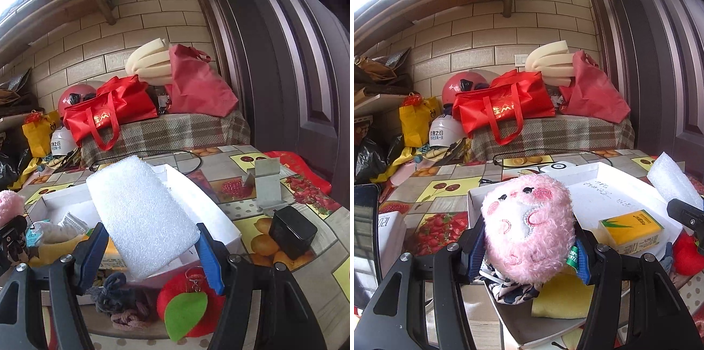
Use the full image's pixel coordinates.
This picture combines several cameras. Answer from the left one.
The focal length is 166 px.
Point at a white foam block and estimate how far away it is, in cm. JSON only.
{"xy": [142, 215], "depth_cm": 10.8}
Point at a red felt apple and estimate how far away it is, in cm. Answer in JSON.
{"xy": [190, 304], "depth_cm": 8.8}
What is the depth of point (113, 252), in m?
0.146
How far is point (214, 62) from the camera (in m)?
0.749
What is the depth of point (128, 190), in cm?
11.9
